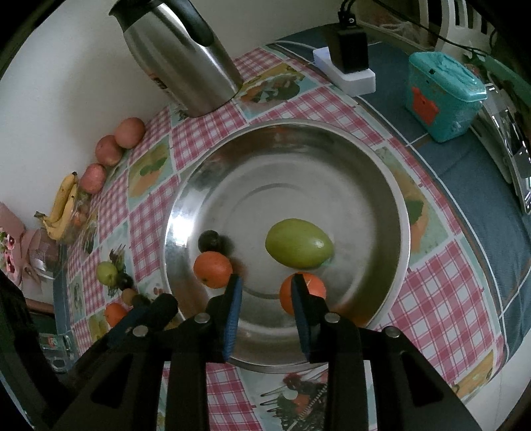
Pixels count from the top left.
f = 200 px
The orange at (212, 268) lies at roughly 0.170 metres from the camera.
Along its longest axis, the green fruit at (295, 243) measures 0.053 metres.
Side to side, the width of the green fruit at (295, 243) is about 0.037 metres.
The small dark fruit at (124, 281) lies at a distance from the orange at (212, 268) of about 0.169 metres.
